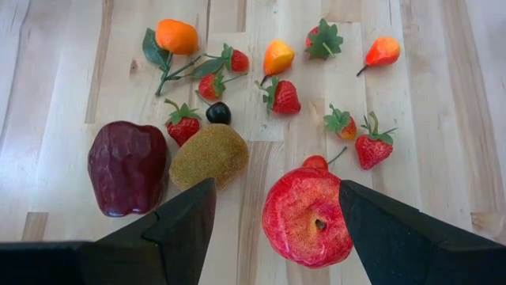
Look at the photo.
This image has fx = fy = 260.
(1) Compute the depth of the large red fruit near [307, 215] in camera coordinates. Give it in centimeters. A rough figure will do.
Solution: Depth: 18 cm.
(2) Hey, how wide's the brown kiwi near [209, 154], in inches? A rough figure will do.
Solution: 3 in
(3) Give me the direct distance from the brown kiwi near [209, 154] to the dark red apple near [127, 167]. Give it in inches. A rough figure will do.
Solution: Around 3 in.
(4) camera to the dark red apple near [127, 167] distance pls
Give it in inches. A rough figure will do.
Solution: 8 in or so.
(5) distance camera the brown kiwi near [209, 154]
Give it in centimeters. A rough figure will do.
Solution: Its depth is about 21 cm.
